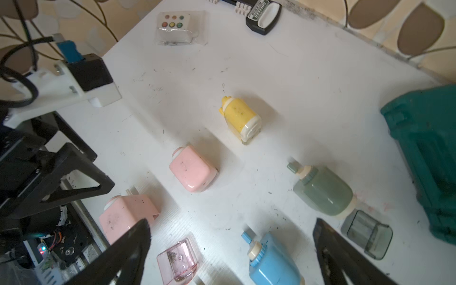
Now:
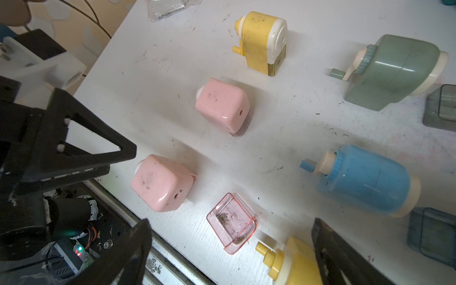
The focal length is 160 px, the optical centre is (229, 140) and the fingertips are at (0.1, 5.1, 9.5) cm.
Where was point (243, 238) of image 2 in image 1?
[183, 278]
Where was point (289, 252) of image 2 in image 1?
out of view
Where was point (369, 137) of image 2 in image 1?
[300, 227]
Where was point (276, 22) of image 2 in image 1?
[251, 120]
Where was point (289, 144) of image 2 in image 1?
[240, 211]
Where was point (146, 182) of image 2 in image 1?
[111, 222]
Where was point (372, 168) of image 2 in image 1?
[277, 275]
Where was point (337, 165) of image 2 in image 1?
[258, 258]
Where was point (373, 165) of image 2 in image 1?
[277, 273]
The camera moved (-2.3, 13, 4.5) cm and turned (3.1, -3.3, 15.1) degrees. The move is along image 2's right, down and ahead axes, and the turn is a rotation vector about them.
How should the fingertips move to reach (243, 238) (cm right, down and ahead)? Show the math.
In image 1: (183, 278)
Lens distortion: small, but non-square pixels can throw off triangulation
Depth by eye ≈ 24.1 cm
Right of the camera ≈ 2.0 cm
Down from the camera ≈ 13.8 cm
Offset = (right, down, depth) - fingertips = (2.0, 13.8, 24.1) - (0.1, 5.1, 9.5) = (1.9, 8.7, 14.6) cm
Would closing now pinch that exact spot? no
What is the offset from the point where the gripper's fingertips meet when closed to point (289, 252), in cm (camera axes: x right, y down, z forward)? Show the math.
In image 1: out of view, so can't triangulate
Depth by eye ≈ 17.4 cm
Right of the camera ≈ 6.5 cm
Down from the camera ≈ 11.4 cm
Offset = (right, down, depth) - fingertips = (6.5, 11.4, 17.4) - (0.1, 5.1, 9.5) = (6.4, 6.3, 7.9) cm
Would closing now pinch that exact spot? no
